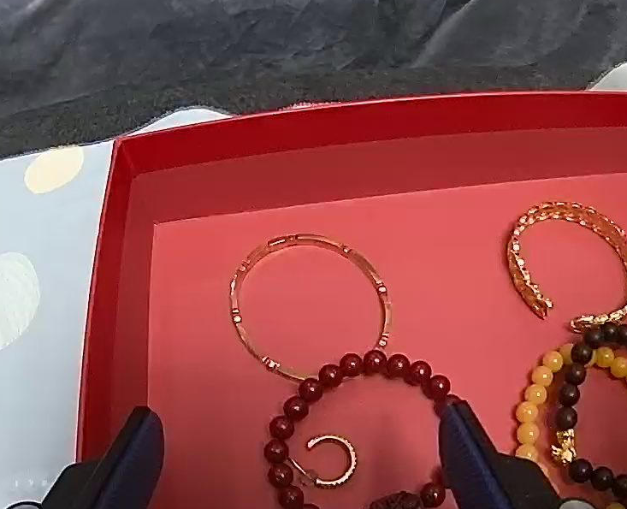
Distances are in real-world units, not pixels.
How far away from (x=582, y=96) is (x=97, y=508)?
20.7 cm

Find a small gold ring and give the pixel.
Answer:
[332,463]

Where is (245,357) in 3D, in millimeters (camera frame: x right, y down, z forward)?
(-23, 35, 176)

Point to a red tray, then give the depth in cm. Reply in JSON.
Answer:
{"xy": [118, 264], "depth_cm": 16.1}

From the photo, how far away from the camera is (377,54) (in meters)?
0.68

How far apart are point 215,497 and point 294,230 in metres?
0.10

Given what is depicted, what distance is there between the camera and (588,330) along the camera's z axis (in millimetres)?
168

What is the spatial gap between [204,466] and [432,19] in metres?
0.65

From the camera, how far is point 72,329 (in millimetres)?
186

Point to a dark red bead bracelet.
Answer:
(298,414)

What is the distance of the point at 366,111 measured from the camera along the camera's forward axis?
181 mm

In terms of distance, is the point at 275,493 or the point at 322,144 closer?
the point at 275,493

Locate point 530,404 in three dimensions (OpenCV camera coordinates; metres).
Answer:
(0.072, 0.048, 0.157)

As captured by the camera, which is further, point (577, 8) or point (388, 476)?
point (577, 8)

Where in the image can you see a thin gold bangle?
(310, 307)

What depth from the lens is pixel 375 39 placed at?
66.2cm

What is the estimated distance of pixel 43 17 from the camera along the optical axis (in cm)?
56.4

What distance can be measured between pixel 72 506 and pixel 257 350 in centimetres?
10.3

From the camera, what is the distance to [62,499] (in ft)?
0.26

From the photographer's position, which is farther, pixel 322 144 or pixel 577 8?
pixel 577 8

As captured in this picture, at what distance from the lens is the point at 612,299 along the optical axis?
182 mm
